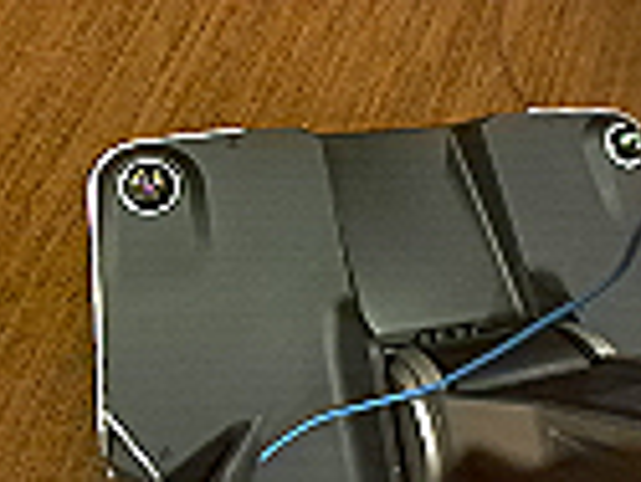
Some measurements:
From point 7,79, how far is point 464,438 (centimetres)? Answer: 78.1 centimetres
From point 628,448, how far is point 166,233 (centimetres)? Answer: 37.6 centimetres
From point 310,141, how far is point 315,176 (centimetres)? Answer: 4.1 centimetres
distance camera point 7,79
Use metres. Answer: 0.699 metres
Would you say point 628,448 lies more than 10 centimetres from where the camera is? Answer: yep
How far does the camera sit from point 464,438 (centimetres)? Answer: 32.6 centimetres
